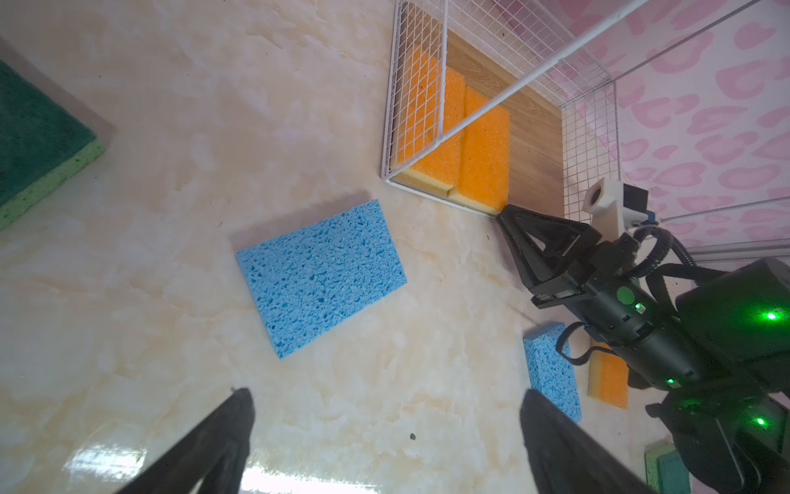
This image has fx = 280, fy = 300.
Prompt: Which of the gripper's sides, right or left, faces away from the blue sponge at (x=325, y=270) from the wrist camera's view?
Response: right

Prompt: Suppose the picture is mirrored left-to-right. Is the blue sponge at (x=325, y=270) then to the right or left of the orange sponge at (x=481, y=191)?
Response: right

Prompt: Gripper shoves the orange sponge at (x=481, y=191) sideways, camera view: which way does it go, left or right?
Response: right

